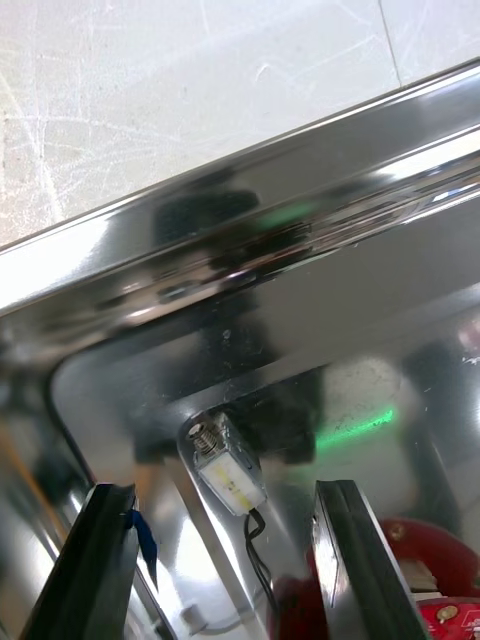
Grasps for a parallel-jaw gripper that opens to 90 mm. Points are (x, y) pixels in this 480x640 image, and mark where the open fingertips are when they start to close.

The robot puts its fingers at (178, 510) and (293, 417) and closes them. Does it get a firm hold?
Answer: Yes

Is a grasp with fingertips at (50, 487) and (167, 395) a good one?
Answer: No

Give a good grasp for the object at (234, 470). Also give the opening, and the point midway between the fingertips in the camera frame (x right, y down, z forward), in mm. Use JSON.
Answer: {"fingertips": [[181, 492], [278, 425]], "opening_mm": 36, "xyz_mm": [0, 44, 116]}

